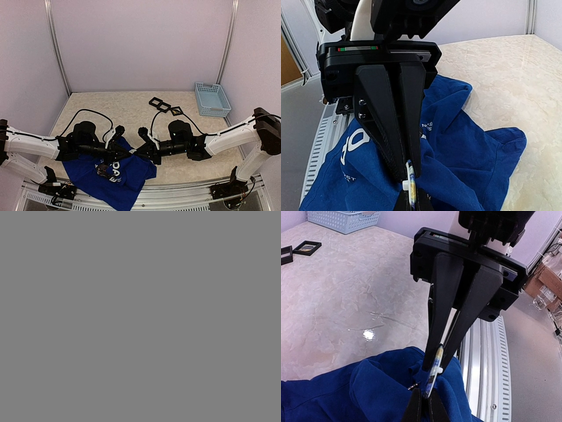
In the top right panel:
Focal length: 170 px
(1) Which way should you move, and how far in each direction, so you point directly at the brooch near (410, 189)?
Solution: 0.0 cm left, 1.0 cm up
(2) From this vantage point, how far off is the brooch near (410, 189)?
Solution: around 8.6 cm
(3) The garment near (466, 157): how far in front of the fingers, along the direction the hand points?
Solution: around 12.2 cm
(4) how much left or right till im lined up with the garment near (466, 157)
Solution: 8.8 cm right
